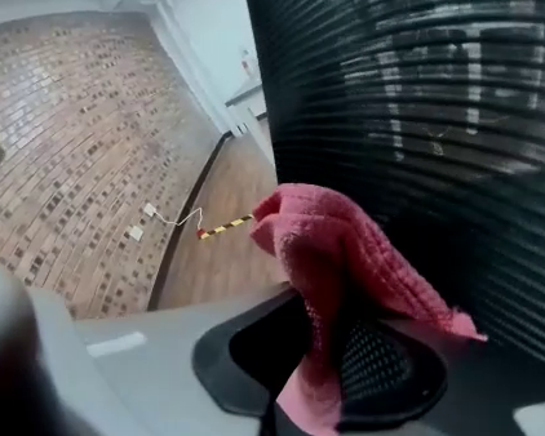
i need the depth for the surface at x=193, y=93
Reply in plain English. Looks like 258cm.
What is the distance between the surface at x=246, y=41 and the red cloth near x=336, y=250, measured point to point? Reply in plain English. The distance is about 296cm.
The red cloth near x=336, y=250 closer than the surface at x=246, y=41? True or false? True.
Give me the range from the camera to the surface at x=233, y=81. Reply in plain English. Depth: 237cm.
